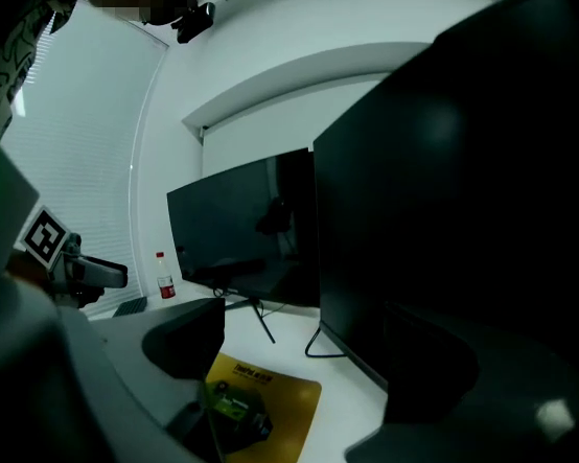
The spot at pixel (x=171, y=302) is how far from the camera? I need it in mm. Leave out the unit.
553
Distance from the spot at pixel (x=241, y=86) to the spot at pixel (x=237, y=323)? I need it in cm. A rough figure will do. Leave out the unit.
101
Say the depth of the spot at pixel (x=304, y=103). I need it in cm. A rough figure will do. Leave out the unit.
61
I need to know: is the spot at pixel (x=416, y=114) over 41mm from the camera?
yes
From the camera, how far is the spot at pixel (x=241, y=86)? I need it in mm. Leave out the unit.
592
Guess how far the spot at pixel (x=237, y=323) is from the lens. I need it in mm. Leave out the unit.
448
